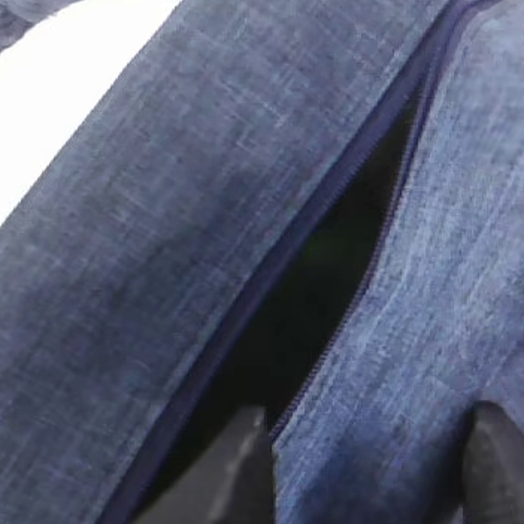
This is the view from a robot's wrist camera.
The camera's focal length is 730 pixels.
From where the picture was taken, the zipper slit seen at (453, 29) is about five inches away.
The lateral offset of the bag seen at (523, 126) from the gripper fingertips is one inch to the right.
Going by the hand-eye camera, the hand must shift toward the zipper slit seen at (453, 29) up.
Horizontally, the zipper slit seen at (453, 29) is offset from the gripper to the right.
